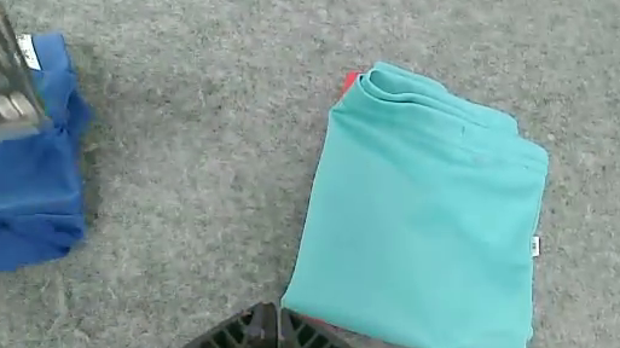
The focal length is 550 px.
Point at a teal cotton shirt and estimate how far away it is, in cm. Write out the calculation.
Location: (415, 255)
Opposite edges: (400, 345), (462, 99)
Size in the image = √((462 - 400)² + (345 - 99)²) = 254 px
Actual size ≈ 15.4 cm
Depth = focal length · actual size / size in the image = 550 · 15.4 / 254 = 33.3 cm
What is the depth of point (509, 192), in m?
0.332
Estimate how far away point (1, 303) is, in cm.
28.7
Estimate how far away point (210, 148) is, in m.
0.338
